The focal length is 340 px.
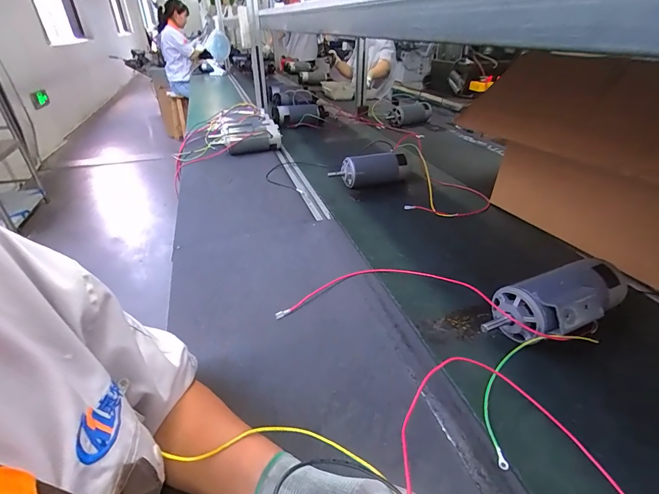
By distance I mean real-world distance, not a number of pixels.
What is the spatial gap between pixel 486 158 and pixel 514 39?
1.16m

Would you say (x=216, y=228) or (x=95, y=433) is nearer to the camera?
(x=95, y=433)

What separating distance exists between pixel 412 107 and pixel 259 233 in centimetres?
117.7

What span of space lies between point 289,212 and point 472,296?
46.4 cm

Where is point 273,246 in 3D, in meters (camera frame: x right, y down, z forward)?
(-0.113, 0.000, 0.687)

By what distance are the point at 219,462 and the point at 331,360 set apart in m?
0.21

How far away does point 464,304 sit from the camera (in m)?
0.55

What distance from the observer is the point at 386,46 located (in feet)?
7.95

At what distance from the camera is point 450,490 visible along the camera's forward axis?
331 mm

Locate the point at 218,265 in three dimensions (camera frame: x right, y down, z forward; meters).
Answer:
(-0.211, 0.036, 0.649)

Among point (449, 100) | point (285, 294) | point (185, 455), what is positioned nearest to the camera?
point (185, 455)

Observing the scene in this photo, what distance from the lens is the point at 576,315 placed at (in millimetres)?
442

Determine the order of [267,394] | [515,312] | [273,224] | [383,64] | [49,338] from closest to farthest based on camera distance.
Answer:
[49,338] < [267,394] < [515,312] < [273,224] < [383,64]

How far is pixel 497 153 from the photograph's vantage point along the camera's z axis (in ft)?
4.05

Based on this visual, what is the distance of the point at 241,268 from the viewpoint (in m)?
0.64

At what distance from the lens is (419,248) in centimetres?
74.5

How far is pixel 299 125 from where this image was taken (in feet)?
4.91

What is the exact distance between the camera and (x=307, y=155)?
46.90 inches

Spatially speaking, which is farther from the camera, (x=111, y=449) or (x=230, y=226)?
(x=230, y=226)

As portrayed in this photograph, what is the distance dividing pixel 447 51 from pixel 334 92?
824mm

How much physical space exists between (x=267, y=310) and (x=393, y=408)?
0.23m

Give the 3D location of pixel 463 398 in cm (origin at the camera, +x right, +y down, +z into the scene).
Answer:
(15.9, 18.1, 40.7)

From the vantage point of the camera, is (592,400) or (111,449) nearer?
(111,449)
